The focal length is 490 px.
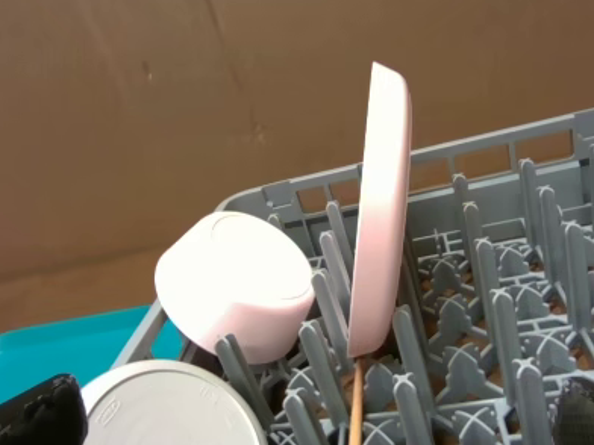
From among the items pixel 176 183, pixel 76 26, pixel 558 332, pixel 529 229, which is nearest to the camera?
pixel 558 332

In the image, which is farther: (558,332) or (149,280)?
(149,280)

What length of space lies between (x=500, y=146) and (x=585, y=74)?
0.613 ft

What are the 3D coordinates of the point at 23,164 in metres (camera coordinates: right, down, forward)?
(-0.378, -0.081, 0.693)

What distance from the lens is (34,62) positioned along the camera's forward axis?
0.616 m

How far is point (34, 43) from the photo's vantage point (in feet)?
1.982

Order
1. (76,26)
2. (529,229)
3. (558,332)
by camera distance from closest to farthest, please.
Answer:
(558,332) < (529,229) < (76,26)

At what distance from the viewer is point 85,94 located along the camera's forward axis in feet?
2.056

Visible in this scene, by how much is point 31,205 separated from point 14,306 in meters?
0.145

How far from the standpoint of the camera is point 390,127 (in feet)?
0.787

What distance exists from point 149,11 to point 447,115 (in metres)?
0.364

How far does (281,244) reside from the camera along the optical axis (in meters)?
0.381

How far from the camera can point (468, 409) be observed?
0.290 metres

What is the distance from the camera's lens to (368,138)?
0.240 m

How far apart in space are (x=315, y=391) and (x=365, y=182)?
0.541 feet

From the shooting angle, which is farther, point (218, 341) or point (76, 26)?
point (76, 26)

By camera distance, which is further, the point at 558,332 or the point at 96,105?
the point at 96,105

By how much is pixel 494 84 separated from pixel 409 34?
112mm

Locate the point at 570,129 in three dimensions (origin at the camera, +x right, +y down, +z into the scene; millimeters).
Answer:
(239, -81, 417)

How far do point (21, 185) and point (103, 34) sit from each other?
0.267m

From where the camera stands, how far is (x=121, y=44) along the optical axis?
588 millimetres

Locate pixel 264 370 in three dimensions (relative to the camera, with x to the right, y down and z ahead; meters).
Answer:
(-0.023, 0.109, 0.363)

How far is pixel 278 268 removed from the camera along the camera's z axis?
0.361m
